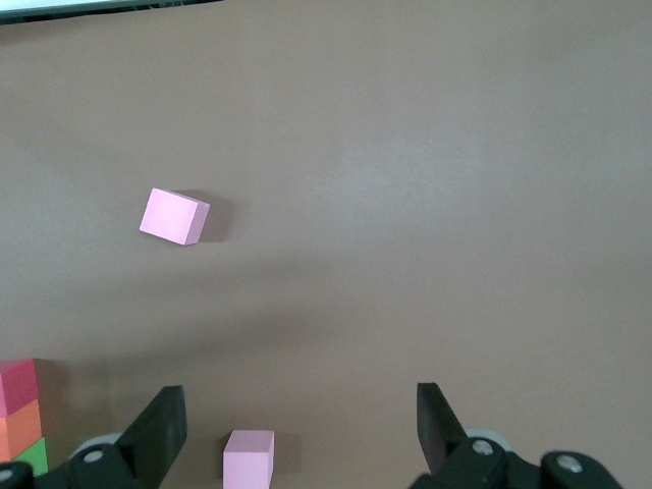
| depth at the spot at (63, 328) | 58.3 cm. |
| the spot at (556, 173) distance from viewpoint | 56.9 cm. |
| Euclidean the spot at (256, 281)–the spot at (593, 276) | 49.9 cm. |
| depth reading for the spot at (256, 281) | 58.0 cm. |
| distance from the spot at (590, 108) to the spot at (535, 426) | 47.8 cm. |
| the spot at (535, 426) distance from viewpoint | 59.4 cm. |
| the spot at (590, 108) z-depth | 56.2 cm. |
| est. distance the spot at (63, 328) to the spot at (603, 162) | 83.2 cm. |
